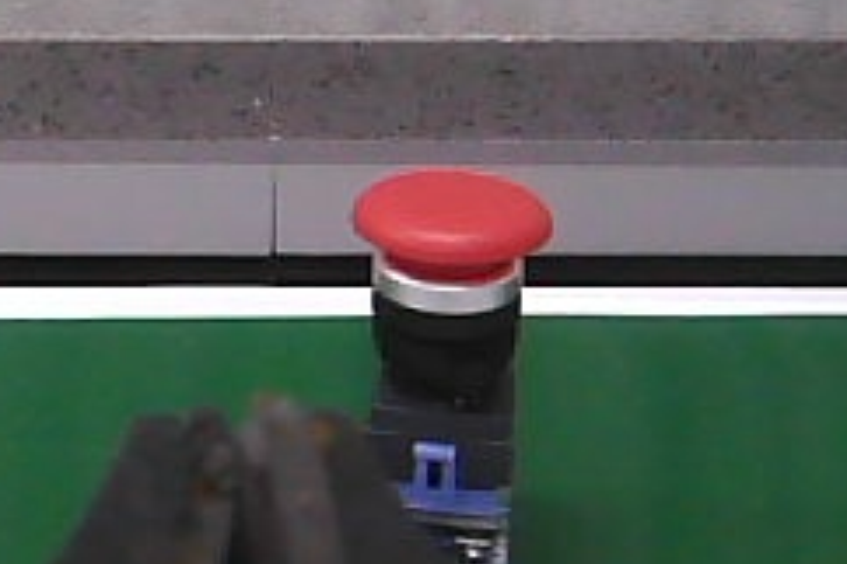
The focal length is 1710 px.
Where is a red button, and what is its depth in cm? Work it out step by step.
Pixel: (446, 225)
Edges: (355, 225), (551, 225)
Span in the image = 551 - 355 = 196 px
True span ≈ 3.9 cm
Distance = focal length × true span / span in the image = 1710 × 3.9 / 196 = 34.0 cm
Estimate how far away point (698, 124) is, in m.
0.596
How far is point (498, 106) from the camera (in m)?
0.594
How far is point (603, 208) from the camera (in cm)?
61.7
